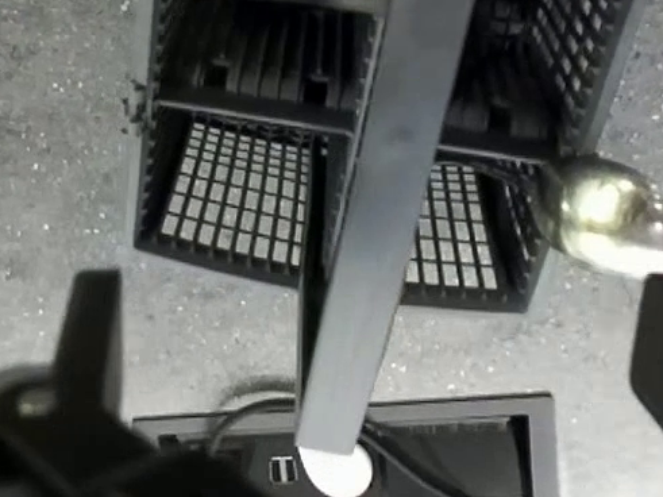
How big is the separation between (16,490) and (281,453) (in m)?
0.464

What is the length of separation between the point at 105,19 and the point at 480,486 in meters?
0.327

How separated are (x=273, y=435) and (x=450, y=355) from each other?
0.109 m

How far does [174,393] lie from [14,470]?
452 millimetres

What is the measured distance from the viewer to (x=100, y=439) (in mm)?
107

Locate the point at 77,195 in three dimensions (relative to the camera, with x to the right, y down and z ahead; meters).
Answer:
(-0.127, -0.027, 0.483)

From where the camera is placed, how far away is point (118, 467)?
0.319 ft

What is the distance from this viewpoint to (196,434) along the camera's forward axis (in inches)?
22.30

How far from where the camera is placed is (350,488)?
22.27 inches

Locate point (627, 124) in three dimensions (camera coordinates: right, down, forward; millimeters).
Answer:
(129, -55, 459)

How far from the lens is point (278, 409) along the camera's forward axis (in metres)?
0.549

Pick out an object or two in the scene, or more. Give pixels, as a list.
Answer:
- silver spoon [620,222]

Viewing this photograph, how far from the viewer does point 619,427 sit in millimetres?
553

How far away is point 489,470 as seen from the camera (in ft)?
1.860

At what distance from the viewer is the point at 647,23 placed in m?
0.433
